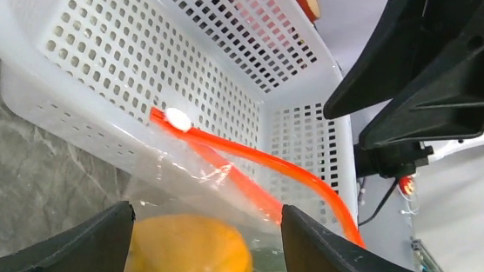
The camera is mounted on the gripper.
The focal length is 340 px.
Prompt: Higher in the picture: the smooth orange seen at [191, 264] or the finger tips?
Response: In the picture, the finger tips appear higher than the smooth orange seen at [191, 264].

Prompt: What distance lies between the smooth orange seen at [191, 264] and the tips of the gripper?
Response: It's 45 millimeters.

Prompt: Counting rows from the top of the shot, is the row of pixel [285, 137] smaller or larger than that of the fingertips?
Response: The row number is smaller for pixel [285, 137].

